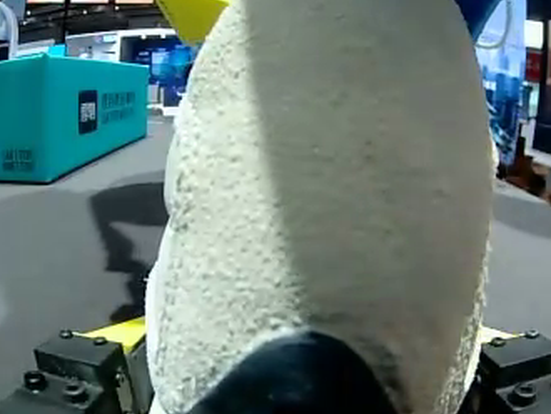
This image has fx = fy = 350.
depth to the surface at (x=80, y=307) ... 0.15 metres
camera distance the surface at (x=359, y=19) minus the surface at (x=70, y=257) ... -0.13 metres
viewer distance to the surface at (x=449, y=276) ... 0.07 metres
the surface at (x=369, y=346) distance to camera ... 0.06 metres
